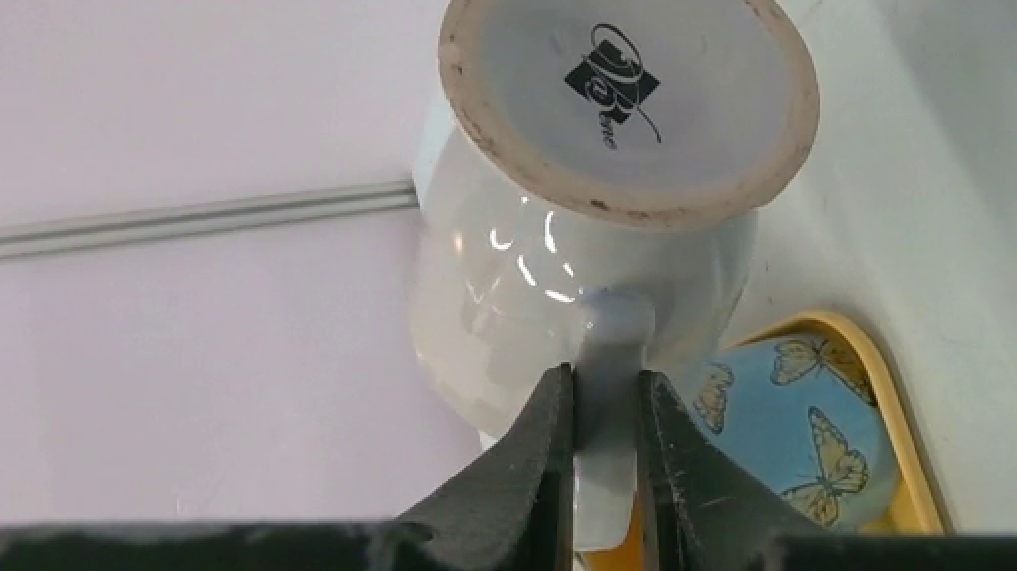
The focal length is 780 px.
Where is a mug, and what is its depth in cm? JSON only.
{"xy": [631, 90], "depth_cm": 13.4}
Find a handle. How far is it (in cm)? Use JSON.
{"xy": [617, 321], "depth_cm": 13.5}
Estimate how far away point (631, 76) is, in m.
0.14
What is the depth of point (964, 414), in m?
0.28
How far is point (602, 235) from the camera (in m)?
0.13
